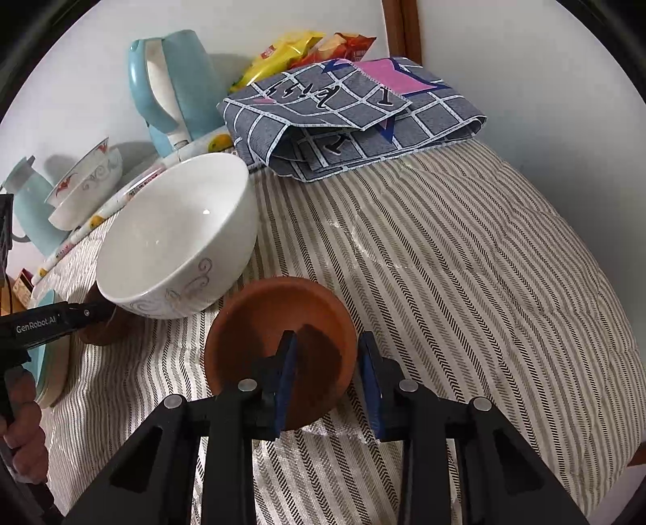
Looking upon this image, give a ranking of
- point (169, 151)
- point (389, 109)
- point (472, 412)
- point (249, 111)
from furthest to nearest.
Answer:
point (169, 151) → point (389, 109) → point (249, 111) → point (472, 412)

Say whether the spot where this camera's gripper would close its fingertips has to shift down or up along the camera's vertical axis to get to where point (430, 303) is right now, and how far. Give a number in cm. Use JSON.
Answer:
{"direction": "up", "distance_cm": 2.1}

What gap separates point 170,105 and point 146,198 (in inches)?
7.64

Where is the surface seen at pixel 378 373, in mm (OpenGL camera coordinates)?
(18, -35, -83)

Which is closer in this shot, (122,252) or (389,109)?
(122,252)

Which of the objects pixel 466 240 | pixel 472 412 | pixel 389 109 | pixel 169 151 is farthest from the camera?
pixel 169 151

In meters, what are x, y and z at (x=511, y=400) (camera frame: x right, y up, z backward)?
(0.097, -0.066, -0.092)

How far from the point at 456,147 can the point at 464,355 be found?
0.217 meters

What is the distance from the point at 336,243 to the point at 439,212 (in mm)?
81

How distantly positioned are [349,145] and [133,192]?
0.991 feet

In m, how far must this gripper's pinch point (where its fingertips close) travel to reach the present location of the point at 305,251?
0.065

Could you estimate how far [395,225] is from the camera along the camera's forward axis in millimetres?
166

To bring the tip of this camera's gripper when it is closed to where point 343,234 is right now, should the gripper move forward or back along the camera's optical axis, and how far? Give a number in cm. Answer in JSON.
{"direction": "forward", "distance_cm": 3.9}

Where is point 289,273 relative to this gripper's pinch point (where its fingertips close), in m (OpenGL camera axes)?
(-0.025, 0.037, -0.028)

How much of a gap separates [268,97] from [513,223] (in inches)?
10.95

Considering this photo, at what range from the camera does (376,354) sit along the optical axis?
0.310ft

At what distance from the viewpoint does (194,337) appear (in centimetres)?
14.1

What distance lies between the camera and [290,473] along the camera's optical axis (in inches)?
3.65

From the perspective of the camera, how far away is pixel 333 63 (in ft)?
0.718

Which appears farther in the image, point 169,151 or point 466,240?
point 169,151

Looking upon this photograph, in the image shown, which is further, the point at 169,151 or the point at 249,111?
the point at 169,151

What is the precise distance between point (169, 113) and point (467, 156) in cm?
36.8

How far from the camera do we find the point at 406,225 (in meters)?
0.164

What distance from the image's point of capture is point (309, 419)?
0.298 ft

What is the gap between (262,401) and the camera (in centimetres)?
7.1

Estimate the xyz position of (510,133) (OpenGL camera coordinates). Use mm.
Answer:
(283, 220, -260)

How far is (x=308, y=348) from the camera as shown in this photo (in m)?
0.111
